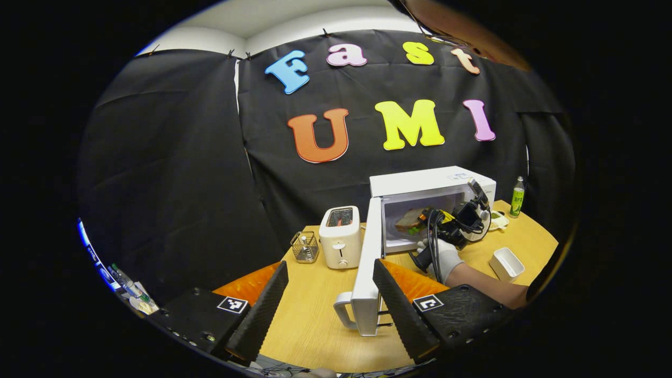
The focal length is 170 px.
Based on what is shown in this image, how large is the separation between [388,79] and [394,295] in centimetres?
99.1

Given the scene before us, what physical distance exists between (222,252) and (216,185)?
0.360 m

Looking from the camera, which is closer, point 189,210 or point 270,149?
point 189,210

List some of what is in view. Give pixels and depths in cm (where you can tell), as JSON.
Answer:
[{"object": "green bottle", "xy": [518, 196]}, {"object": "white microwave", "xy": [431, 182], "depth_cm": 46.6}, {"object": "sandwich", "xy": [411, 222]}, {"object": "small wire basket", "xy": [304, 246]}, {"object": "white toaster", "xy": [341, 236], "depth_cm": 43.8}, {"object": "white rectangular dish", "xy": [506, 263]}]

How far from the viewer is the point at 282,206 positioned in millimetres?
877

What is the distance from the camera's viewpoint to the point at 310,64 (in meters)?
0.691

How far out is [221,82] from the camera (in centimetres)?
57.7

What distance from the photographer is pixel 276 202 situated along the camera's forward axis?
34.31 inches

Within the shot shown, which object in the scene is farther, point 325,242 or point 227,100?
point 227,100

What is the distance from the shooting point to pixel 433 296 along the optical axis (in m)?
0.066

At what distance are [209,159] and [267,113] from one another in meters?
0.403

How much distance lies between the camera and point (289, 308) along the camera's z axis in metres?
0.336

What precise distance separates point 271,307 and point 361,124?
842 millimetres

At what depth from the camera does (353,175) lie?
0.824 metres

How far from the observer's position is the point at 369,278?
166 mm

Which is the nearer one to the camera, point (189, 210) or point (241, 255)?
point (189, 210)

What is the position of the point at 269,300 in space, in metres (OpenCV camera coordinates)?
(-0.043, 0.083, 0.083)

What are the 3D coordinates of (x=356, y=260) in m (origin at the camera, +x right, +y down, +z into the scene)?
(0.061, 0.239, 0.463)
